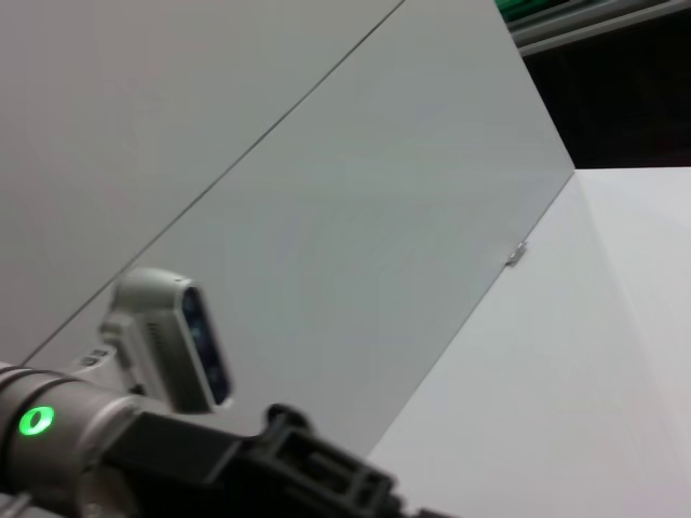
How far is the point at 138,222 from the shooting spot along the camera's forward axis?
0.668m

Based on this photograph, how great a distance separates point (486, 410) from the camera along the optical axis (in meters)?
0.791

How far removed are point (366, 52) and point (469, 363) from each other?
0.415 meters

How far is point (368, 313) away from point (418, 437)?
16.6cm

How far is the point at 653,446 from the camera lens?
2.155 feet

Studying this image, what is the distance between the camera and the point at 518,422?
757mm

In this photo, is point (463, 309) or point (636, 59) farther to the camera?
point (636, 59)

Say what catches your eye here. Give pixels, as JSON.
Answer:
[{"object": "lit green indicator", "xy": [40, 420]}]

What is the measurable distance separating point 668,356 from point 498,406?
196mm

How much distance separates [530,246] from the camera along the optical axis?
0.969m

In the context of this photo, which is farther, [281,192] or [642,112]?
[642,112]

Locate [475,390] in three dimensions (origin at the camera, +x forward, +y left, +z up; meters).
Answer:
(0.824, -0.155, -0.163)

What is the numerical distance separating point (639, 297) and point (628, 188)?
22.8cm

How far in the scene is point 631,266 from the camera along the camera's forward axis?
847 millimetres

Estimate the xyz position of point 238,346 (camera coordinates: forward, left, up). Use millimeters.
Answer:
(745, 130, -98)

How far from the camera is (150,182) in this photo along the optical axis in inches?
26.33

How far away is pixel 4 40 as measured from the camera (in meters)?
0.581
